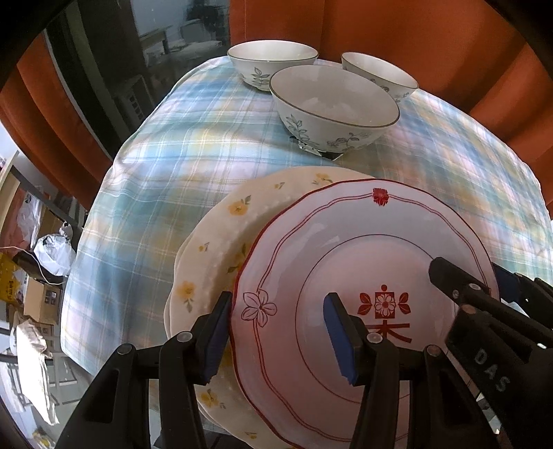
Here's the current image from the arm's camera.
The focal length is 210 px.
How far does the spot at pixel <164, 120> lie from the point of view of this shot, in cm?
22.7cm, roughly.
Could you estimate how far the spot at pixel <110, 259> is from the camera, in cm?
Around 15.2cm.
depth from camera for the spot at pixel <260, 202>
I need it in cm.
It's about 13.8cm away.
Between the spot at pixel <164, 120> and the spot at pixel <393, 386>, what's the distance, in cm?
Around 33.8cm, point to point.
Estimate the depth separation of the spot at pixel <263, 401> relative to the spot at pixel <393, 386>. I need it in cm.
Just about 3.7cm.
